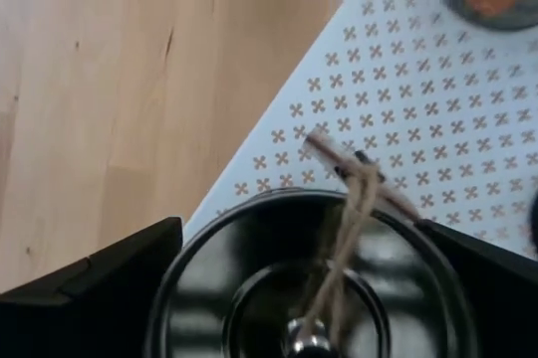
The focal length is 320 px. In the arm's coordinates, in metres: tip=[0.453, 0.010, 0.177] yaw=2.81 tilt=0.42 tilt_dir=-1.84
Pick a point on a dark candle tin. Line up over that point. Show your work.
Dark candle tin: pixel (312, 268)
Spot straight below the gripper: (302, 232)
Offset right in the picture ~ 0.001 m
Offset up in the picture ~ -0.007 m
Picture right, in the arm's axes = (cos(yaw), sin(yaw)) = (cos(2.81), sin(2.81)) = (-0.946, 0.326)
Picture up, in the arm's axes = (-sin(yaw), cos(yaw)) = (-0.326, -0.946)
Move = offset right * picture right + offset up * picture up = 0.001 * (-0.946, 0.326) + (-0.007) * (-0.326, -0.946) = (0.001, 0.007) m
New position = tip + move = (0.453, 0.010) + (0.001, 0.007) = (0.454, 0.017) m
Length of the move = sqrt(0.001**2 + 0.007**2) = 0.007 m
Already lined up (within 0.02 m)? 0.007 < 0.02, so yes
